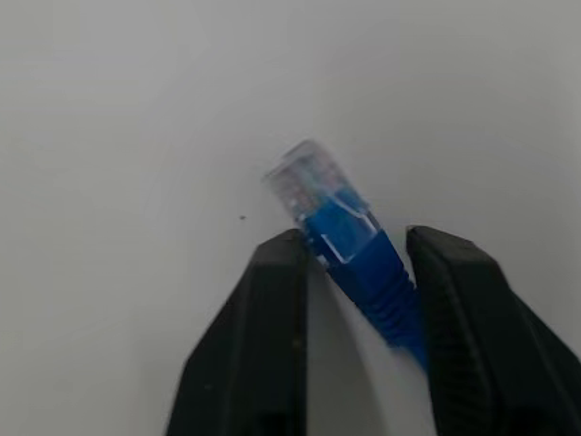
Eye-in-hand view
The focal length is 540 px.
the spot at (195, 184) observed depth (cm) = 11
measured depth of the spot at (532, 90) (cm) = 11
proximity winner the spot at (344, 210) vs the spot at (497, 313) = spot at (497, 313)
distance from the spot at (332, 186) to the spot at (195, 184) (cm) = 3
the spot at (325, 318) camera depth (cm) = 11
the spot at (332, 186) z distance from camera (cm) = 10
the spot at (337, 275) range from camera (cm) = 9
